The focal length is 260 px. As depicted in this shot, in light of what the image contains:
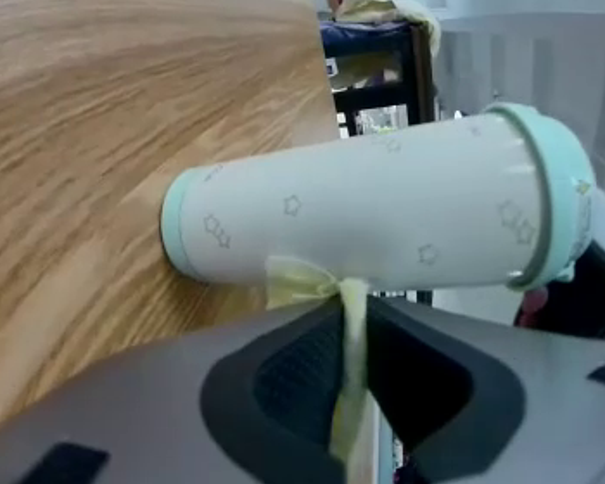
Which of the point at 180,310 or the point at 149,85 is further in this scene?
the point at 180,310

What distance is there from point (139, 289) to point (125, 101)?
84 mm

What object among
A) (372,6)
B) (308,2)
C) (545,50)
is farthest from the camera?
(545,50)

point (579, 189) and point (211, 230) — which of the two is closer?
point (579, 189)

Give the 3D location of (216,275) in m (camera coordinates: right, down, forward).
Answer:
(-0.041, 0.017, 0.130)

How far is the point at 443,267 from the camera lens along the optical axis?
0.290 feet

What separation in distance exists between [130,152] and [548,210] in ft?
0.555

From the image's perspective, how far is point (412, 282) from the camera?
9.8 cm

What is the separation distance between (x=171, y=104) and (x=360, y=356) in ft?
0.507

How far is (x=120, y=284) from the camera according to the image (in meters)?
0.105

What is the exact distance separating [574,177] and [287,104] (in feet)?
0.940

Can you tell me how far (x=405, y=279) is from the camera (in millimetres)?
97

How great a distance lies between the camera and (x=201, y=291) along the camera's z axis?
0.504 ft

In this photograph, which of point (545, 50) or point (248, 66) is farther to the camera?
point (545, 50)

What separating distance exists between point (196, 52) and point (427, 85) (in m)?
0.640

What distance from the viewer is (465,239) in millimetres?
80

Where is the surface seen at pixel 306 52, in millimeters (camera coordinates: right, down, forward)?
(-2, -305, 352)

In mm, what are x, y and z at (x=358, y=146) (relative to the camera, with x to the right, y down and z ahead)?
(22, -38, 98)

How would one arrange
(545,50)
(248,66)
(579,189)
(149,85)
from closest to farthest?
(579,189)
(149,85)
(248,66)
(545,50)

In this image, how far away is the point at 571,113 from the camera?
2.024 meters

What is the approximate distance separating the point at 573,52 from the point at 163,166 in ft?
13.796

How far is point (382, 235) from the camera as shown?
90mm

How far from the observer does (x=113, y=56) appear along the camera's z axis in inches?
3.41
